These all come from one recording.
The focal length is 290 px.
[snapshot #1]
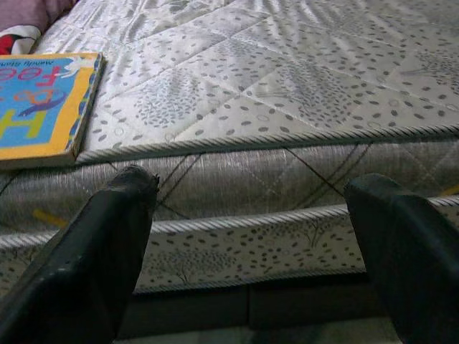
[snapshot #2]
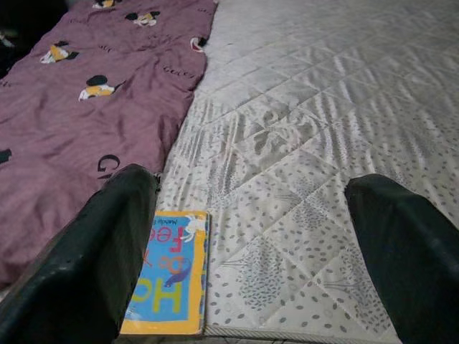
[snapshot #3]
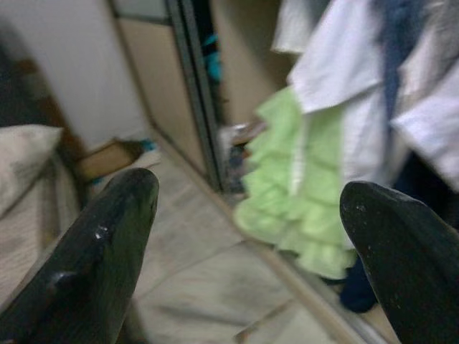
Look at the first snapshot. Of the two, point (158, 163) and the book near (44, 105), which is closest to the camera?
Point (158, 163).
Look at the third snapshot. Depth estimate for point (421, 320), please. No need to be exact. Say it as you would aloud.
Six centimetres.
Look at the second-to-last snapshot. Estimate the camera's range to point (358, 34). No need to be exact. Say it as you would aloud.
Ninety centimetres.
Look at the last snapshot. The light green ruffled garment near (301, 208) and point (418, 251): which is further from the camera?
The light green ruffled garment near (301, 208).
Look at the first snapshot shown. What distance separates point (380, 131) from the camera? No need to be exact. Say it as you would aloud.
Twenty-five centimetres.
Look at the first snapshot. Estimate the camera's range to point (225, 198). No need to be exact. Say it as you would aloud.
Twenty-five centimetres.
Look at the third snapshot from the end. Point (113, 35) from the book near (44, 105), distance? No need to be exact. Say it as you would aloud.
Nineteen centimetres.
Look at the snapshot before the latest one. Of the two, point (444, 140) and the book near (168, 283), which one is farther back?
Point (444, 140).
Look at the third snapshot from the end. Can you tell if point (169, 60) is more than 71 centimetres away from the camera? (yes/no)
No.
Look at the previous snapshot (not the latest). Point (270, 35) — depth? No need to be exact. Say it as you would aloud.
Ninety-four centimetres.
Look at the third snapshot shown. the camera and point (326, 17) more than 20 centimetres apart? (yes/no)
Yes.
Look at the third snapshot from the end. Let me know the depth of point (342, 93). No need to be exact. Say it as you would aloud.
Twenty-nine centimetres.
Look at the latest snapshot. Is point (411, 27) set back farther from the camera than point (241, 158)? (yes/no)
No.
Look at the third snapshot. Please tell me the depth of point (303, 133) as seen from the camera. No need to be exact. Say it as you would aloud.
Fifty-nine centimetres.
